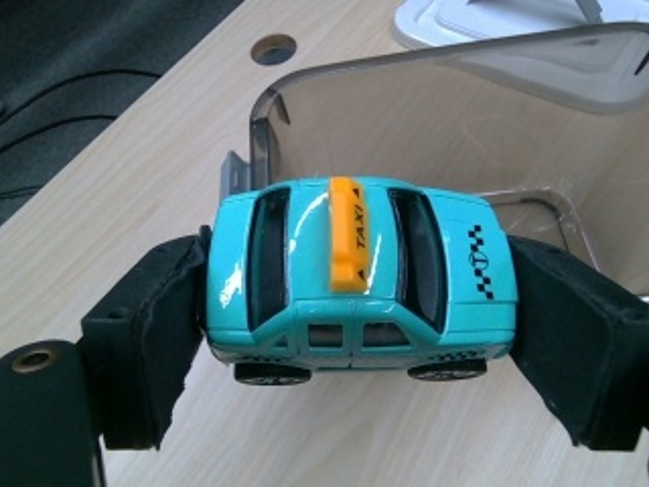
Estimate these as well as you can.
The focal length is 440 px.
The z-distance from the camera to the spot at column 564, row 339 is 74 mm.
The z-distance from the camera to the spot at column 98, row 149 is 424 mm.
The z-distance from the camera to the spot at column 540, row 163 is 358 mm.
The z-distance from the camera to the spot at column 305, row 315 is 73 mm.
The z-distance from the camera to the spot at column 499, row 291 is 83 mm.
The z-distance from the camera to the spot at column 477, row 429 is 275 mm.
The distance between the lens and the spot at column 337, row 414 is 287 mm.
